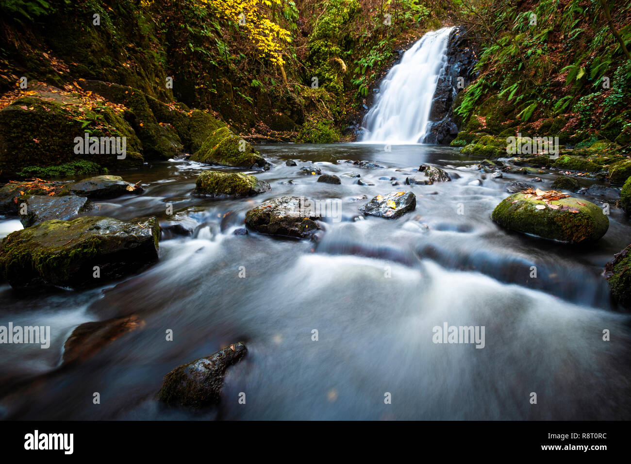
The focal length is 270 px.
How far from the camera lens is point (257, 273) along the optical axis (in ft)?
10.3

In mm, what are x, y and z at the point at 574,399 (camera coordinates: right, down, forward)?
(1655, 1072, 1701)

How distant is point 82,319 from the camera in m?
2.29

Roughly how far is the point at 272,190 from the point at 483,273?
4.10 metres

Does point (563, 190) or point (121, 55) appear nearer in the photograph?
point (563, 190)

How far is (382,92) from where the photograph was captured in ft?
57.8

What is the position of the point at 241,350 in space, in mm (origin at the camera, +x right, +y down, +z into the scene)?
(-558, 891, 2008)

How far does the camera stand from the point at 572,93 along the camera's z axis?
9.12m

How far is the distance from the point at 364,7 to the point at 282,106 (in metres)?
11.2

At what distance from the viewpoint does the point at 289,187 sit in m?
6.05

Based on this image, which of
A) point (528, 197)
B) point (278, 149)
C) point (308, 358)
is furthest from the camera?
point (278, 149)

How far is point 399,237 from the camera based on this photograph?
381 cm

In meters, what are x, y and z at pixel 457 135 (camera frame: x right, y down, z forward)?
(7.17, -4.87, 13.45)

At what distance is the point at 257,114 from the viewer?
611 inches

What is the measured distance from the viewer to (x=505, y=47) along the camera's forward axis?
1234 centimetres

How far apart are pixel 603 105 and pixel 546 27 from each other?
6025 millimetres

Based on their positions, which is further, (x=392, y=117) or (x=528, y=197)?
(x=392, y=117)

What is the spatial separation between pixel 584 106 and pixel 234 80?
49.2 ft

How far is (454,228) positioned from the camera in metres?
4.11

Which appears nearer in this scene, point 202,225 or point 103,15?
point 202,225

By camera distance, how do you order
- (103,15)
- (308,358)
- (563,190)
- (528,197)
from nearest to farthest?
(308,358)
(528,197)
(563,190)
(103,15)

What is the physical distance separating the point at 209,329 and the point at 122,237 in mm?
1400

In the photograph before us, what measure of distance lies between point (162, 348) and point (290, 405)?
1.15 meters
